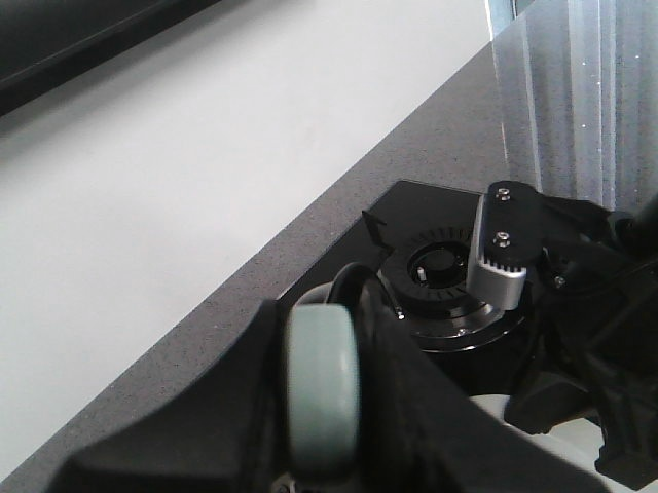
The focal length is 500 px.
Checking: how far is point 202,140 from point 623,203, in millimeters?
471 millimeters

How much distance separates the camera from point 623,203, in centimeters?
54.8 centimeters

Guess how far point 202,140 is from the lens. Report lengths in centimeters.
58.3 centimeters

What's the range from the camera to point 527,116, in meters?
0.751 meters

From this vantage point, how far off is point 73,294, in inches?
20.3 inches

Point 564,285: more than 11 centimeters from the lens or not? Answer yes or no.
Yes

